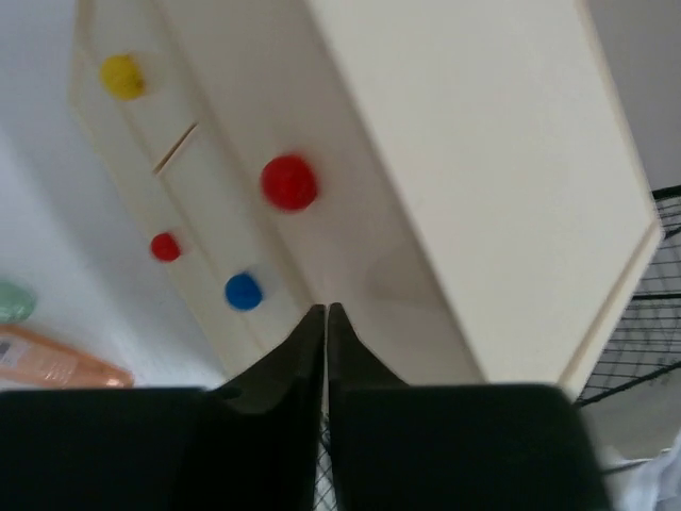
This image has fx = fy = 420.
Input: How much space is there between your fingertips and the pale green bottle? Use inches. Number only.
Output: 8.1
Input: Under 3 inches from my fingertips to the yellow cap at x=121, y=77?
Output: No.
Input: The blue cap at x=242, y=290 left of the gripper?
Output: Yes.
